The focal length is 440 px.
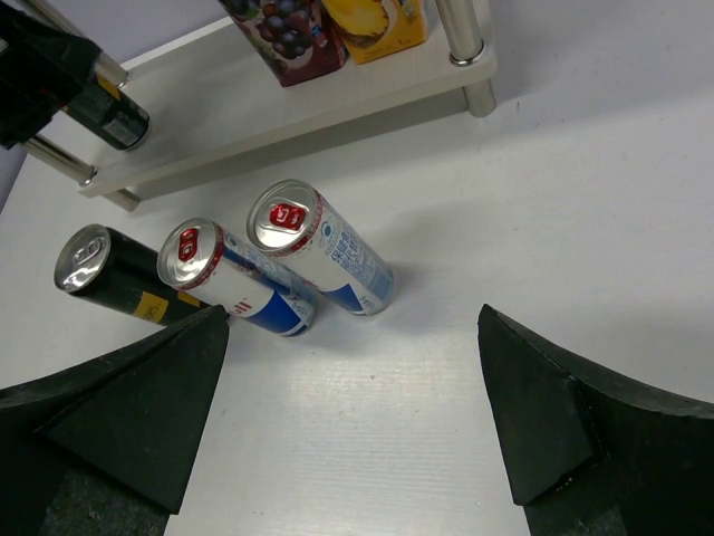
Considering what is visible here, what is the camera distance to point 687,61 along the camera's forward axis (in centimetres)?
34.0

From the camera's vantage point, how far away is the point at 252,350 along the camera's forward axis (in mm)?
405

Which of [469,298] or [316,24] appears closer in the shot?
[469,298]

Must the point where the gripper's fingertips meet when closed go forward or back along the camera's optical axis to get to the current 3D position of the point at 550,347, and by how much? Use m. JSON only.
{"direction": "back", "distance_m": 0.044}

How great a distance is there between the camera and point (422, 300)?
0.354m

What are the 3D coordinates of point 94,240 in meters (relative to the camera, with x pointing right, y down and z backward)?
(-0.201, -0.018, -0.322)

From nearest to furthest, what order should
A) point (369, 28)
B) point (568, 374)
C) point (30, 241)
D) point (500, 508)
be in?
1. point (568, 374)
2. point (500, 508)
3. point (369, 28)
4. point (30, 241)

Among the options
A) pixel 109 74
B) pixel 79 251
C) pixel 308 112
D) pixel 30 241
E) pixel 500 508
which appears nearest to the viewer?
pixel 500 508

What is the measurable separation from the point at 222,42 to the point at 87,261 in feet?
1.093

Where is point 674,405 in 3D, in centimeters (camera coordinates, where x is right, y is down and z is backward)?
(4.9, 2.2, -6.9)

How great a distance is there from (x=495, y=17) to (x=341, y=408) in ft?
1.331

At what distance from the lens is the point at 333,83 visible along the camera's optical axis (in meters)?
0.405

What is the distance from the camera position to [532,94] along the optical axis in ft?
1.269

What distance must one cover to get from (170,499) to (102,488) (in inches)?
1.25

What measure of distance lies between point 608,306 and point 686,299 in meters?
0.045

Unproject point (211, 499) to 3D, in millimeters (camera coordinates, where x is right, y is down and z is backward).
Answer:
(-129, 195, -362)

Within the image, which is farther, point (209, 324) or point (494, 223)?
point (494, 223)

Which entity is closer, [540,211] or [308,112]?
[540,211]

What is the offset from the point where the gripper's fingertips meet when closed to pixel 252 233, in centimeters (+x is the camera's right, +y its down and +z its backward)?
(-6.5, -3.8, -12.4)

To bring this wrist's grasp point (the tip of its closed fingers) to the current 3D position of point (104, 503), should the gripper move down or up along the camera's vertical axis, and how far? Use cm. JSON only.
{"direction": "down", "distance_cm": 2.6}

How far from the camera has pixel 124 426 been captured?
3.44 inches

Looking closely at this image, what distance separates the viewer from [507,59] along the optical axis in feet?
1.360

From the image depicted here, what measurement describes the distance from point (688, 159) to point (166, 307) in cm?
41.5

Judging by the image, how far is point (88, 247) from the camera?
1.051 feet

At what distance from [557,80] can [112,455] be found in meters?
0.419

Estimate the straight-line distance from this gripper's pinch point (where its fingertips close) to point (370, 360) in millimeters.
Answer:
211

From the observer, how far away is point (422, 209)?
0.388 metres
